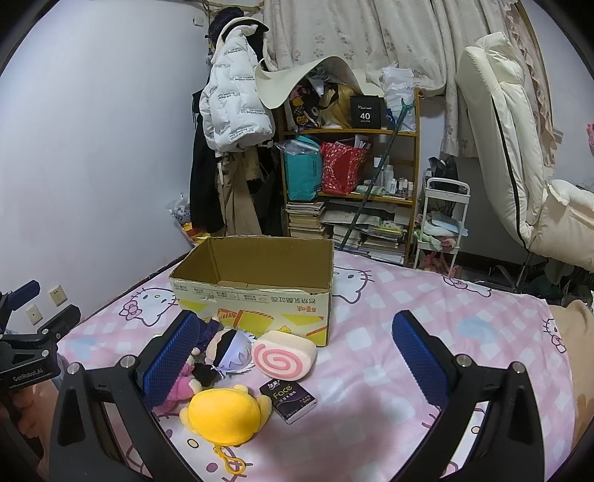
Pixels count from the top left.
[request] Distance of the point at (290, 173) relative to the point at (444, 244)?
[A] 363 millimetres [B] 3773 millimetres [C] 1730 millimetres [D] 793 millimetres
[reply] D
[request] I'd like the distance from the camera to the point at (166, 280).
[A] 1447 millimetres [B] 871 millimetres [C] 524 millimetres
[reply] C
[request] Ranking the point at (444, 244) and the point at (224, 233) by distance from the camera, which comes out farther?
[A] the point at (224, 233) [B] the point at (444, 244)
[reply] A
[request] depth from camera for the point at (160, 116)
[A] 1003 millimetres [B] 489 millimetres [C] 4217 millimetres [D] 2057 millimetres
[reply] A
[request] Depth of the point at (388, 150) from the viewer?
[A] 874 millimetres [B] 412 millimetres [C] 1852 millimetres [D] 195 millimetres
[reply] A
